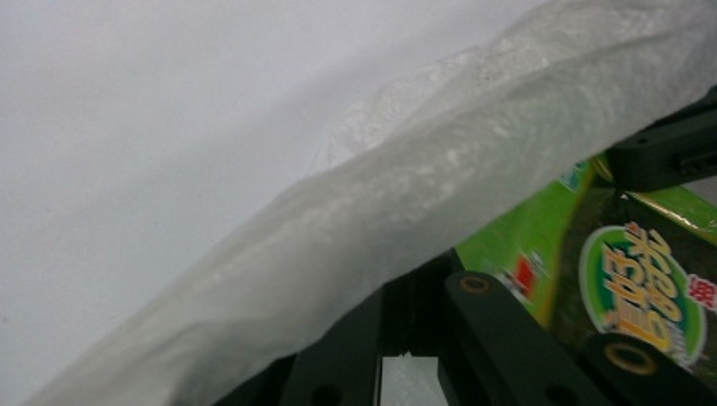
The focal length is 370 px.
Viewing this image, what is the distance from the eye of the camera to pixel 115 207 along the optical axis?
121mm

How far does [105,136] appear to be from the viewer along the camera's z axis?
0.418 feet

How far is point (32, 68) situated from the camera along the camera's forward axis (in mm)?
129

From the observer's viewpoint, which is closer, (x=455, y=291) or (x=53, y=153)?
(x=455, y=291)

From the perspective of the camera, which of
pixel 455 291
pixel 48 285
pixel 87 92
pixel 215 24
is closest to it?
pixel 455 291

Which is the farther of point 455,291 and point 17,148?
point 17,148

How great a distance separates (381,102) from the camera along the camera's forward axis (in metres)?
0.161

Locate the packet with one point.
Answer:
(626, 271)

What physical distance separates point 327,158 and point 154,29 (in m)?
0.087

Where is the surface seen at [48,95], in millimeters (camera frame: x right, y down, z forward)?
(-108, -37, 127)

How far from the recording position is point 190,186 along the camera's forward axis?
5.06 inches

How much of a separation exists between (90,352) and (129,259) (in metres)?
0.028

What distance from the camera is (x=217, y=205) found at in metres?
0.129

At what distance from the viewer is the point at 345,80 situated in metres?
0.161

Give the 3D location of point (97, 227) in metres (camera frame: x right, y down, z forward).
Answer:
(-0.084, 0.008, 0.117)

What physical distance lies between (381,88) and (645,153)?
104 mm

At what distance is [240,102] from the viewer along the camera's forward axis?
0.145 meters

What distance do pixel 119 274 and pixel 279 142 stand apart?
2.77 inches
